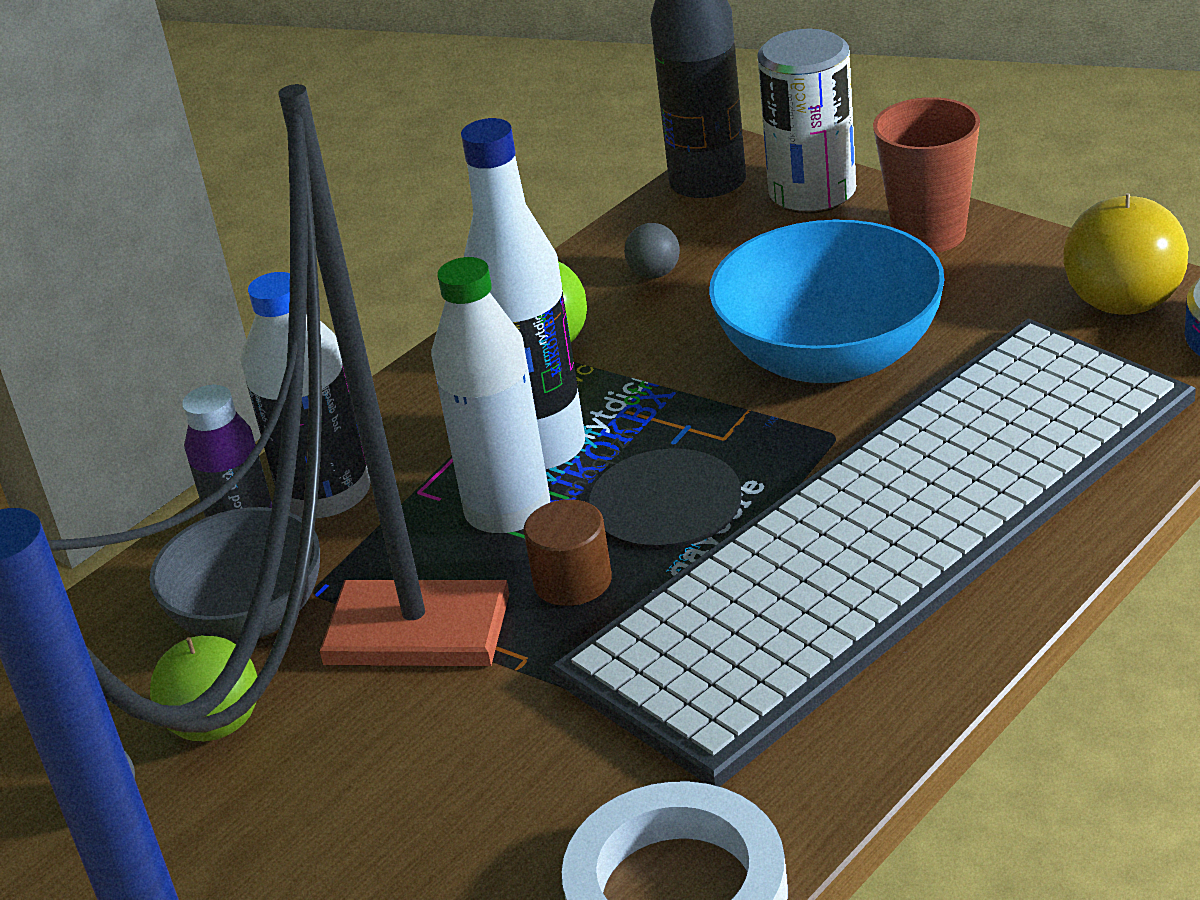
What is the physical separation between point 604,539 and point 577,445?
136mm

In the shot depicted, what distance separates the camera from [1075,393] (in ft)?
4.263

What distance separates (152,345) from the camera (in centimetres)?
279.4

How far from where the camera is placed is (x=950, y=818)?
228.3 centimetres

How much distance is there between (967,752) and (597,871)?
22.0cm

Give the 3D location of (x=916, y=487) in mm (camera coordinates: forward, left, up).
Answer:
(1245, -190, -23)

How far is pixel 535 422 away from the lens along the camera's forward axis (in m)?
1.262

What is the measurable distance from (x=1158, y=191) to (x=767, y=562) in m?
2.242

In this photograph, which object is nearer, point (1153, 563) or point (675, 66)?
point (1153, 563)

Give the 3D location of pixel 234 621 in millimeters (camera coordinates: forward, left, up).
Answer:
(1188, 210, -98)

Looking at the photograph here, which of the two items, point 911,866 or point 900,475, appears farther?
point 911,866

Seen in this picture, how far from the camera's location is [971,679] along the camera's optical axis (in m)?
1.135

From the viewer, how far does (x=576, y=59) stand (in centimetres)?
386.0

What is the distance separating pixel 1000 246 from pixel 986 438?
24.7 cm

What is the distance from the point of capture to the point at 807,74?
146.7 centimetres

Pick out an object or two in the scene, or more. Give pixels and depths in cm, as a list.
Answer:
- bottle (338, 416): 128.6 cm
- bowl (827, 298): 142.9 cm

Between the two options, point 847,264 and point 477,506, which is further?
point 847,264

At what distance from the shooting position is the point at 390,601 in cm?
122.2
